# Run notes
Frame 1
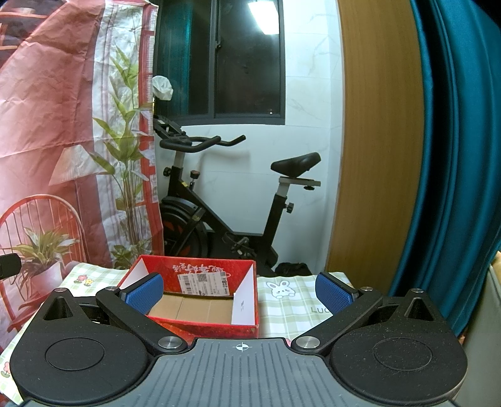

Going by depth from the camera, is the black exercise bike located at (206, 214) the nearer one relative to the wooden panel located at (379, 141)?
no
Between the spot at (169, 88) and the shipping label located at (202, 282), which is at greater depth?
It would be the spot at (169, 88).
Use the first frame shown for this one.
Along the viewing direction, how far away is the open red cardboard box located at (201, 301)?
61.4 centimeters or so.
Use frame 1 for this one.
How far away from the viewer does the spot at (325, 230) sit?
The depth is 128.7 centimeters.
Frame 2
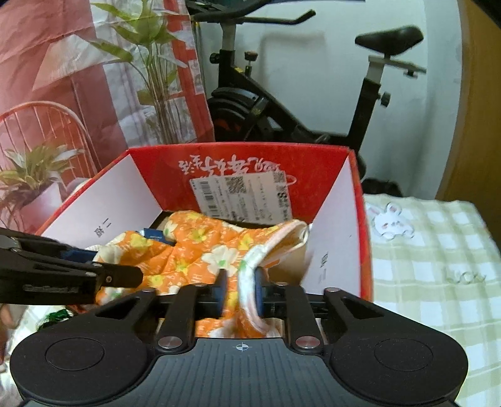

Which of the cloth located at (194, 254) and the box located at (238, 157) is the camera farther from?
The box, I'd say.
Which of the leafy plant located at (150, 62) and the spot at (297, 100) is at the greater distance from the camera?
The spot at (297, 100) lies farther out.
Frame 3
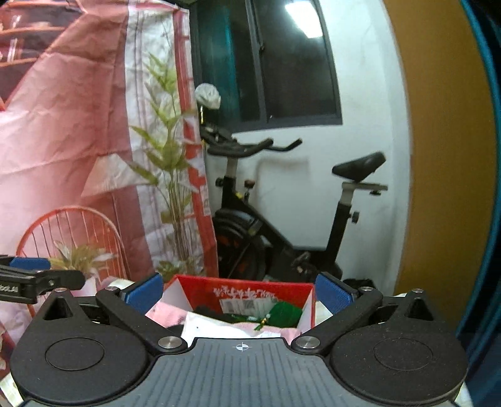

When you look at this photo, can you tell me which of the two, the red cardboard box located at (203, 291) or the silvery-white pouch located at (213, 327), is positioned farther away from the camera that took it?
The red cardboard box is farther.
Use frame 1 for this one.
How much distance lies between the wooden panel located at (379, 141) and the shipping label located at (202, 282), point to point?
About 70.2 centimeters apart.
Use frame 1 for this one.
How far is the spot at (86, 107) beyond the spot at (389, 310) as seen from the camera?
The spot at (86, 107) is 59.8 centimeters farther back.
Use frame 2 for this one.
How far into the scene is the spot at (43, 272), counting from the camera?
8.8 centimeters.
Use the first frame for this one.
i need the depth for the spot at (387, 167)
Maybe 65.6 centimeters.
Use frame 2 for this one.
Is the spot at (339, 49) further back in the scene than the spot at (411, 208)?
yes
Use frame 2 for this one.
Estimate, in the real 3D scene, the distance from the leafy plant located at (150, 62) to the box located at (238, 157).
approx 64.5 centimeters
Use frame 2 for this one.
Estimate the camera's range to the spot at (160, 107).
The camera is 72.4 centimeters from the spot at (160, 107).
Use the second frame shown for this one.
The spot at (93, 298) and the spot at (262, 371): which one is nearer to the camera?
Pretty sure it's the spot at (262, 371).
